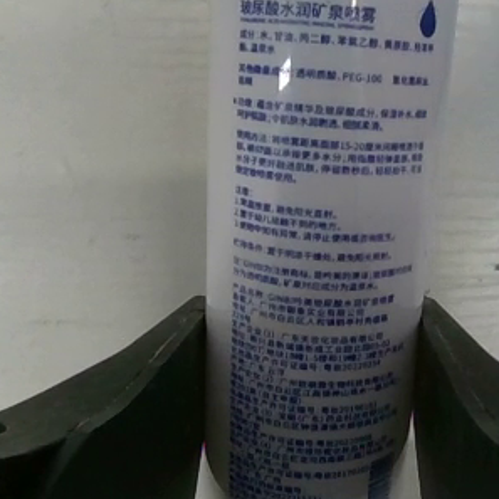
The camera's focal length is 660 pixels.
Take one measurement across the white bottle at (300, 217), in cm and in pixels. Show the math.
Actual size: about 3.9 cm
Opposite edges: (208, 215), (426, 220)
Size in pixels = sqrt((426 - 208)^2 + (220 - 215)^2) = 218 px
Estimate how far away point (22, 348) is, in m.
0.157
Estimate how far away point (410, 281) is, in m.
0.119
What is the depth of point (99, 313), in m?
0.155
